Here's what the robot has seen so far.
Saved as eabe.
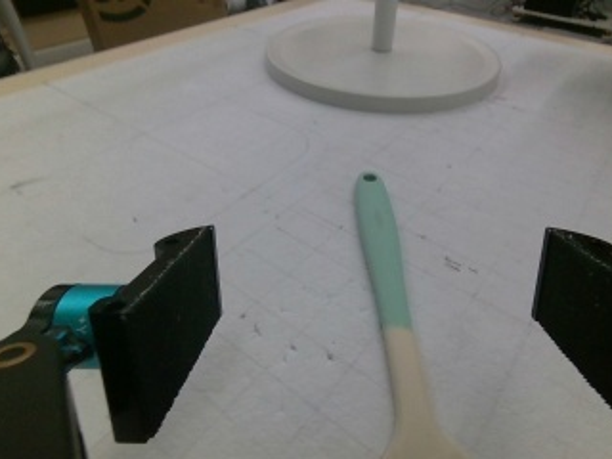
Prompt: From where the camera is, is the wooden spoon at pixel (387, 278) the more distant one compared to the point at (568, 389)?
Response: yes

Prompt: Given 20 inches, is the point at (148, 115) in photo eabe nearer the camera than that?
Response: yes

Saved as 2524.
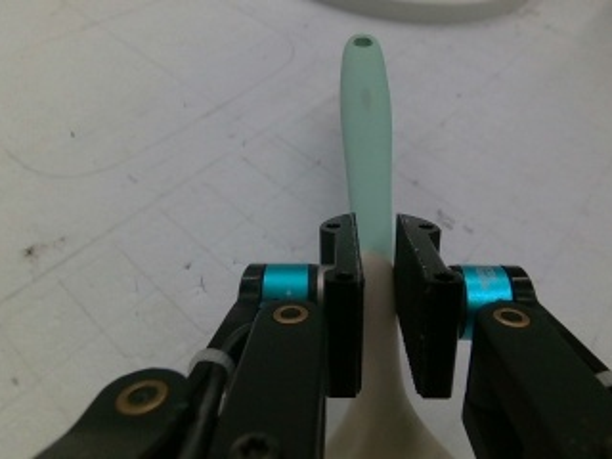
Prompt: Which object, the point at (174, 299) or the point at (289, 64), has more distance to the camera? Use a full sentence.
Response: Between the point at (174, 299) and the point at (289, 64), the object deeper in the scene is the point at (289, 64).

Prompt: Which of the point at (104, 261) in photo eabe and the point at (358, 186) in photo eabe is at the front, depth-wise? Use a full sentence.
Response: Of the point at (104, 261) in photo eabe and the point at (358, 186) in photo eabe, nearest the camera position is the point at (104, 261) in photo eabe.

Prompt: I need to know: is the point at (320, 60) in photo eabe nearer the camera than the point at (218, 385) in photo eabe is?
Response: no

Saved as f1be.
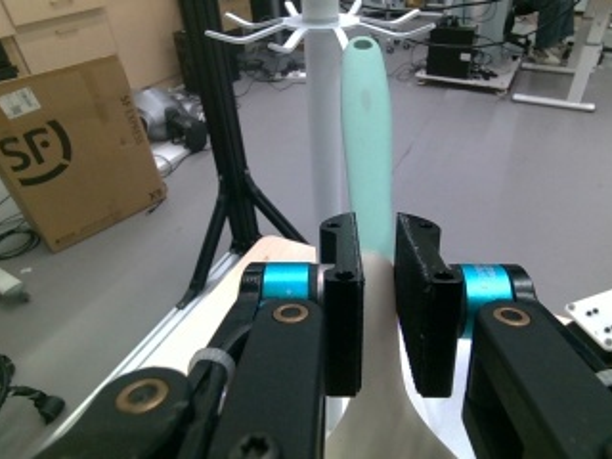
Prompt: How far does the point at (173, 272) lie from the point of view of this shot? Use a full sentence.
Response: The distance between the lens and the point at (173, 272) is 63.6 inches.

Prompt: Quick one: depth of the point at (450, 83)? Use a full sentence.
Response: The distance from the camera to the point at (450, 83) is 114.3 inches.

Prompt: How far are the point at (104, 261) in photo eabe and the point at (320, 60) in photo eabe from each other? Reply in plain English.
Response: Straight-line distance, the point at (104, 261) in photo eabe to the point at (320, 60) in photo eabe: 9.7 inches.

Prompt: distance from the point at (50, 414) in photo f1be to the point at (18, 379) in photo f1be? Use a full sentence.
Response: The real-world distance between the point at (50, 414) in photo f1be and the point at (18, 379) in photo f1be is approximately 8.3 inches.

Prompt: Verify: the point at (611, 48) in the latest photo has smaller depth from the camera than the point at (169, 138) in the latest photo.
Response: no

